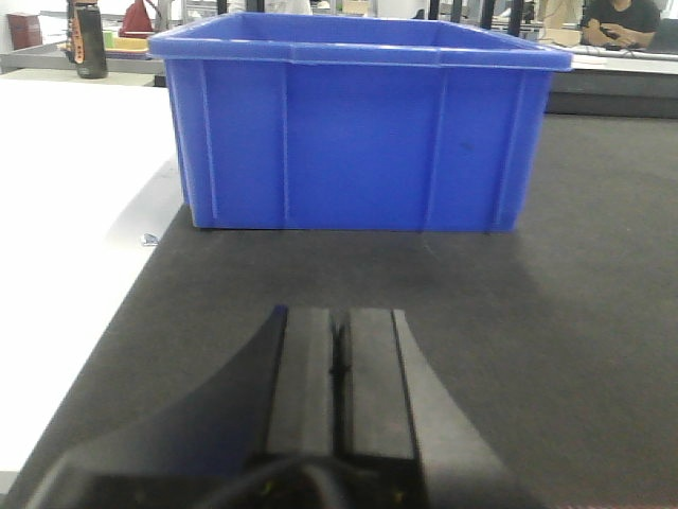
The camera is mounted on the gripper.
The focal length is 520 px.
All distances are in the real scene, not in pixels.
What is the distance between the spot at column 485, row 256 and the spot at column 641, row 155, measured point to point?
49.4 centimeters

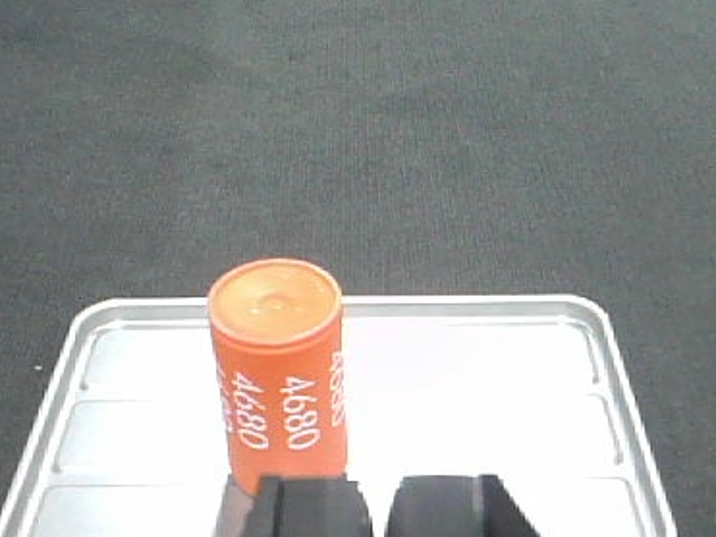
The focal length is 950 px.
What is the distance between the spot at column 437, row 236 and the spot at column 269, row 8, measured point to point?
29.2 centimeters

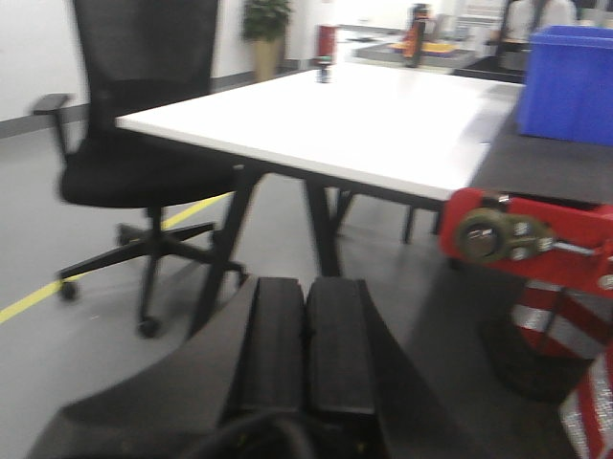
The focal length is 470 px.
What is the distance between the spot at column 388, row 66 and the spot at column 323, row 148, measured point to point?
123.8 centimeters

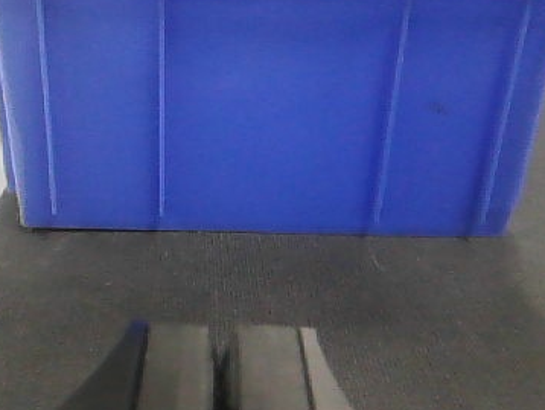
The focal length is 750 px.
What is the distance between the spot at column 440, row 9 and the spot at column 431, row 25, measured point to point?
0.9 centimeters

